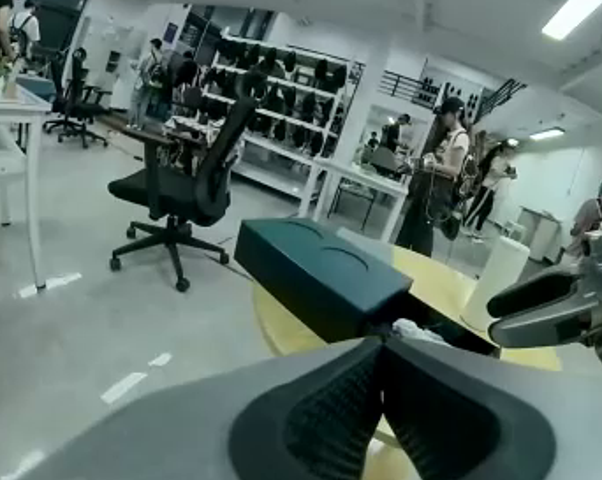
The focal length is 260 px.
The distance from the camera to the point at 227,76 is 3.2 meters.
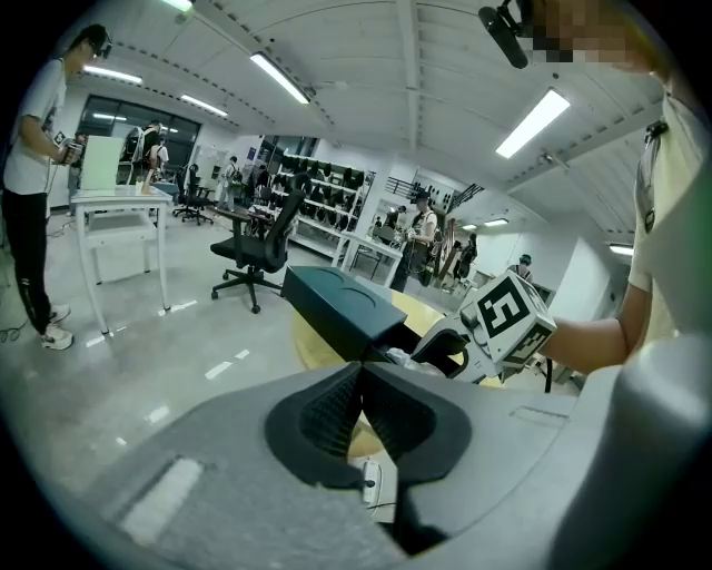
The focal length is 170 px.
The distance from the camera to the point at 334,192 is 2.9 meters.
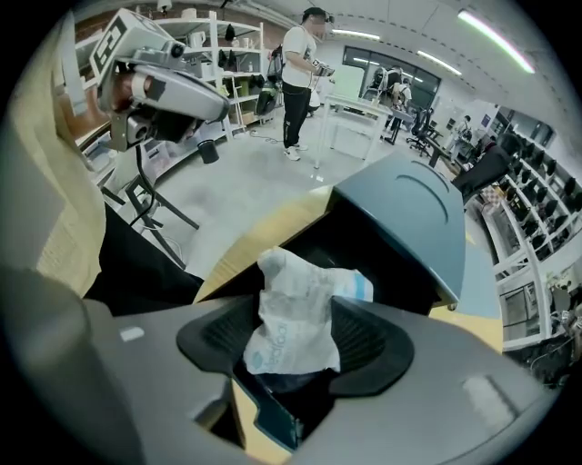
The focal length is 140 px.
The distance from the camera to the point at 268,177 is 1.4 meters.
